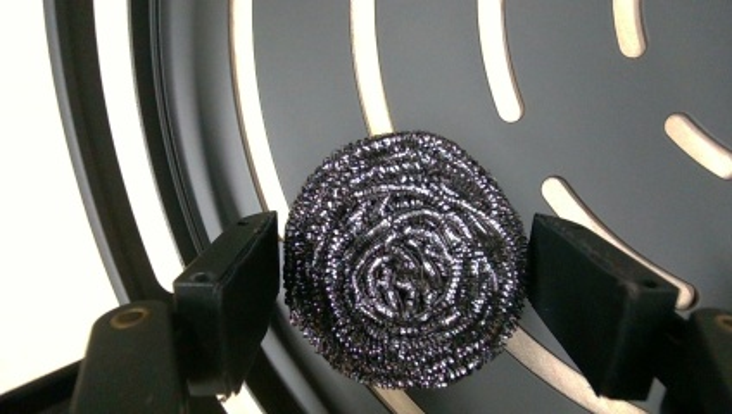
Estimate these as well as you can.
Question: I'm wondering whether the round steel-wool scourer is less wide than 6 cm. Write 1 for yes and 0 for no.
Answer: 1

